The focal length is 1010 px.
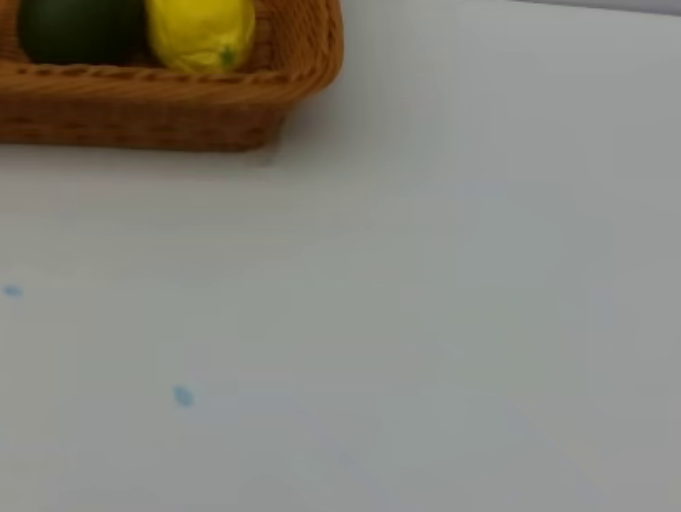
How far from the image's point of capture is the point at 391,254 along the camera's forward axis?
524 millimetres

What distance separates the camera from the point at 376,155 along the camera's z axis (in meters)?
0.578

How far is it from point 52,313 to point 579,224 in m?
0.281

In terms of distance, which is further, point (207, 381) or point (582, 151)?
point (582, 151)

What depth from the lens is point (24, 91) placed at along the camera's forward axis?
1.582 feet

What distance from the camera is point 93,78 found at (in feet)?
1.593

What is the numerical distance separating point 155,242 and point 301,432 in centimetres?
13.5

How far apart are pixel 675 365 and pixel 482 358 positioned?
9.2 cm

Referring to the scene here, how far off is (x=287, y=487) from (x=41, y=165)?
0.236 meters

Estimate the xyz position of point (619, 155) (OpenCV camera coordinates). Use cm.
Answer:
(16.2, -5.8, 60.0)

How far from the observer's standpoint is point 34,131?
53.7 centimetres

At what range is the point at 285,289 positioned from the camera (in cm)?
50.0

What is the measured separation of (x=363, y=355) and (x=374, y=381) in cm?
1.7

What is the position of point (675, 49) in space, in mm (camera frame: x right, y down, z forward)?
(219, -135, 682)

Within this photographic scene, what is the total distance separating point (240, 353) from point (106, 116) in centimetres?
15.1

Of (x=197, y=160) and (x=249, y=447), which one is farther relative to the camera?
(x=197, y=160)

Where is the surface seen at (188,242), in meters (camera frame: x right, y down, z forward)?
(-0.078, -0.007, 0.515)

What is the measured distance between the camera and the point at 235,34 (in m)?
0.551

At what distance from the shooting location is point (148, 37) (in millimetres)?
559

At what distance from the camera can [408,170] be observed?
1.875ft
